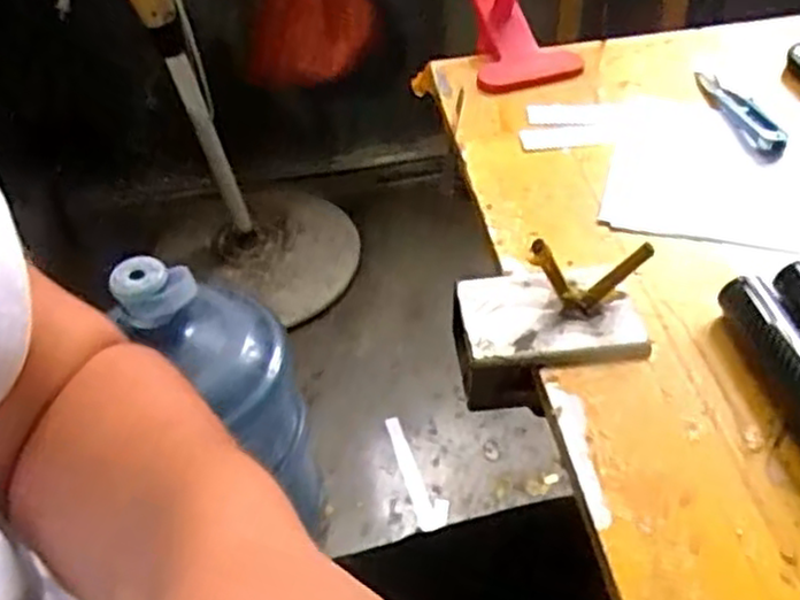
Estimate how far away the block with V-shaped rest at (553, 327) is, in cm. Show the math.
Opposite edges: (452, 328), (645, 328)
Physical span across the view ~ 9.0 cm
Apparent span = 645 - 452 = 193 px
Focal length ~ 810 px
Depth = focal length * physical span / apparent span = 810 * 9.0 / 193 = 37.8 cm
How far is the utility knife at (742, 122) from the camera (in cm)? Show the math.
Opposite edges: (694, 72), (781, 156)
Physical span across the view ~ 7.4 cm
Apparent span = sqrt((781 - 694)**2 + (156 - 72)**2) = 121 px
Depth = focal length * physical span / apparent span = 810 * 7.4 / 121 = 49.5 cm
